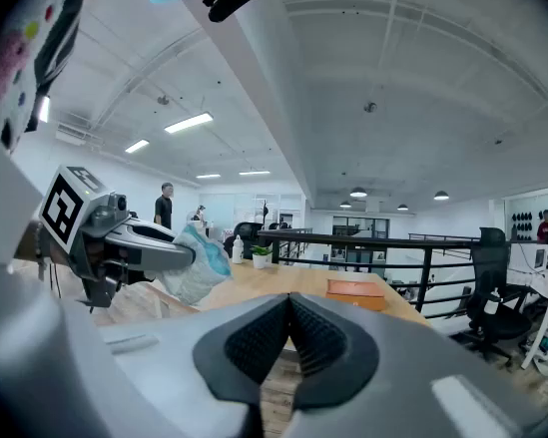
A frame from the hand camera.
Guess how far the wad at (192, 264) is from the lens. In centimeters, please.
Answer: 17
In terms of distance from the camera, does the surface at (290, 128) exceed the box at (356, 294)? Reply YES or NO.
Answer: YES
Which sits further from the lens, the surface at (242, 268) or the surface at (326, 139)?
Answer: surface at (326, 139)
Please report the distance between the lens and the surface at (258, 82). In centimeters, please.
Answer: 98
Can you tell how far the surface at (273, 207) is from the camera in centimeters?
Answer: 615
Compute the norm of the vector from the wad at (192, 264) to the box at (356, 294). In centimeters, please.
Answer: 62
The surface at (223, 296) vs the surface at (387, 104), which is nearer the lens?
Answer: surface at (223, 296)
